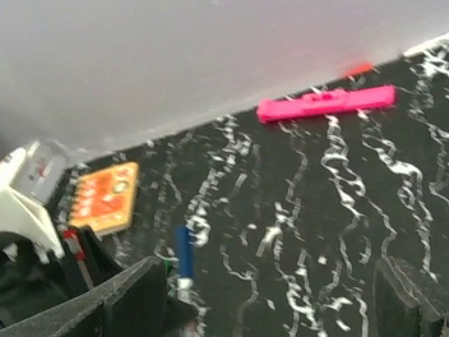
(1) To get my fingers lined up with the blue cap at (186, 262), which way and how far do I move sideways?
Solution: Left: 3.7 in.
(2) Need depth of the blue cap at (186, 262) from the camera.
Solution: 19.0 in.
